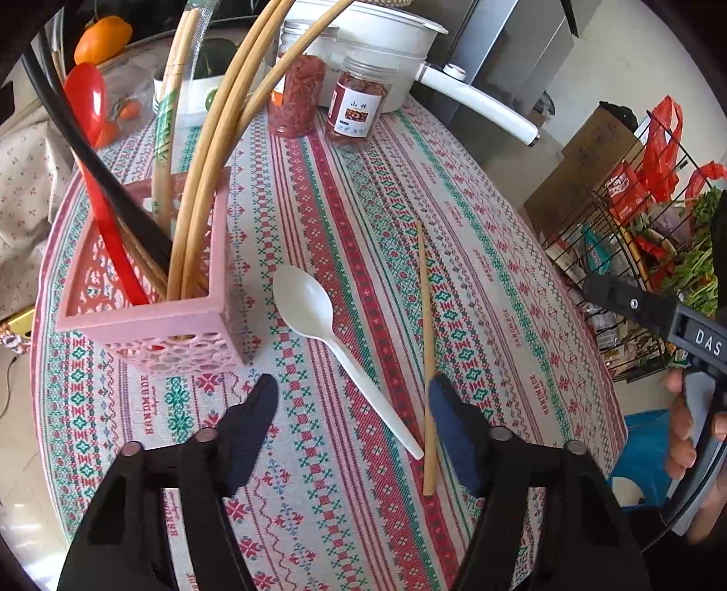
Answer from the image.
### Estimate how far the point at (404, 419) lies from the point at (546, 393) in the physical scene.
Roughly 15.4 centimetres.

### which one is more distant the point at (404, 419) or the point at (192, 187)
The point at (404, 419) lies farther out.

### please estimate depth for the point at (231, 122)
Looks like 8.6 centimetres.

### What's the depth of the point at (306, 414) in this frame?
Close to 16.9 centimetres.

